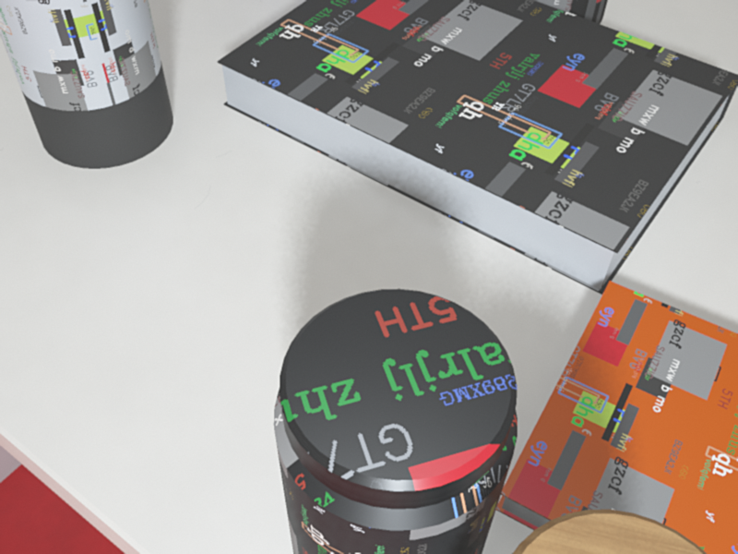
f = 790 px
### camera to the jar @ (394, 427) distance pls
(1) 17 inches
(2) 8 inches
2

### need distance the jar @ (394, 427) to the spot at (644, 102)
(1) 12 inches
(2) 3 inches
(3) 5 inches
1

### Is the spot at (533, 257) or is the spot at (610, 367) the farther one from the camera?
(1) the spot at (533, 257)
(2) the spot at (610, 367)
1

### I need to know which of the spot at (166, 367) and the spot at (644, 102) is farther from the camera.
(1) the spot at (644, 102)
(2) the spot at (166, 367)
1

